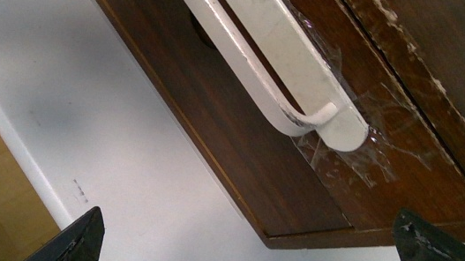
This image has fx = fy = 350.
The white handle at column 331, row 114 — how far ahead of the fingertips along the approach axis? 83 mm
Tell me whether the white handle at column 331, row 114 sits left of the fingers. No
